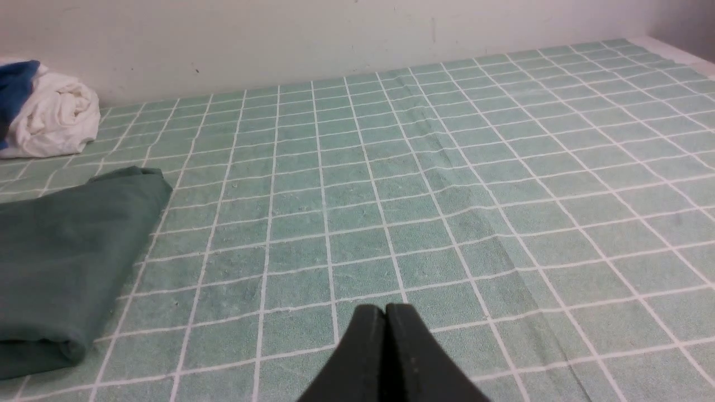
### How far does the surface at (x=246, y=321) lie from the point of view of this shot?
34.3 centimetres

### Please verify whether the lens is less than 60 centimetres from the surface at (x=596, y=354).
yes

### What is the distance between the surface at (x=596, y=354) and the surface at (x=485, y=176), measured point to point?
21.8 centimetres

### camera to the surface at (x=632, y=240) distance pls
37.5 centimetres

### distance camera the surface at (x=485, y=176)
47.7 centimetres

### Estimate, in the real 3D scene, the distance from the surface at (x=346, y=124) to the surface at (x=540, y=309).
35.7 centimetres

